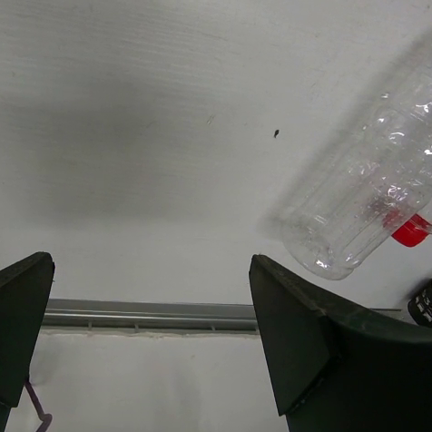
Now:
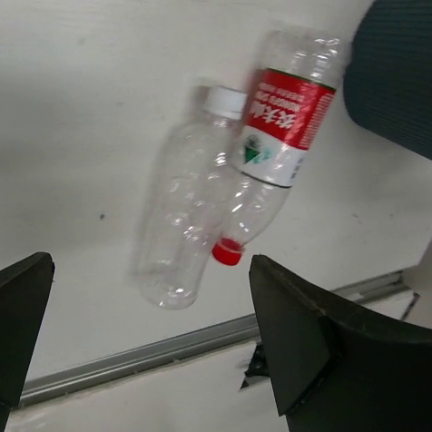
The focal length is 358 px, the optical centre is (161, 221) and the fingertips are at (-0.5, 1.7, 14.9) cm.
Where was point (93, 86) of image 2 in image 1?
out of view
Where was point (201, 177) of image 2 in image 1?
[428, 116]
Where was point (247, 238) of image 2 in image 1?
out of view
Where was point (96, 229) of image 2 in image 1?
[262, 148]
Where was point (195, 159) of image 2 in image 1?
[429, 88]
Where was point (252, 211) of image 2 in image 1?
out of view
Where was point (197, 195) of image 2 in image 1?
[405, 141]
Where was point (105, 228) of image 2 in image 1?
[272, 150]
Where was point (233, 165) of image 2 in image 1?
out of view
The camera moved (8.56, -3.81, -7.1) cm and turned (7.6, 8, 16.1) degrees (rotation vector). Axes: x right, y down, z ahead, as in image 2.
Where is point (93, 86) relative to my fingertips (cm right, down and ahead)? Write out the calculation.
Match in image 1: out of view, so can't triangulate
Depth by eye ≈ 27.3 cm
Right of the camera = (x − centre x) × depth / focal length = (93 − 161) × 27.3 / 358 = -5.2 cm
Down from the camera = (y − centre y) × depth / focal length = (86 − 221) × 27.3 / 358 = -10.3 cm
From the fingertips = (right, down, depth) − fingertips = (-5.2, -10.3, 27.3) − (-0.5, 1.7, 14.9) = (-4.7, -12.0, 12.4) cm
Would closing now pinch that exact spot? no
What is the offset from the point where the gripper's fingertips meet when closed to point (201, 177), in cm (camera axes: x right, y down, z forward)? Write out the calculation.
Match in image 1: (428, 116)
Lens distortion: small
Corrected for the turn = (428, 116) rotated by (-7.6, -8, -16.1) degrees = (322, 117)
Parallax in x = 322 − 201 = 121 px
Pixels from centre = 322 − 161 = 161 px
Depth = (focal length × move right − pixels from centre × move ahead) / parallax = (358 × 8.56 − 161 × (-7.1)) / 121 = (3064.48 − (-1143.1)) / 121 = 4207.58 / 121 = 34.8 cm
Right of the camera = (x − centre x) × depth / focal length = (201 − 161) × 34.8 / 358 = 3.9 cm
Down from the camera = (y − centre y) × depth / focal length = (177 − 221) × 34.8 / 358 = -4.3 cm
From the fingertips = (right, down, depth) − fingertips = (3.9, -4.3, 34.8) − (-0.5, 1.7, 14.9) = (4.4, -6.0, 19.9) cm
Would closing now pinch that exact spot? no
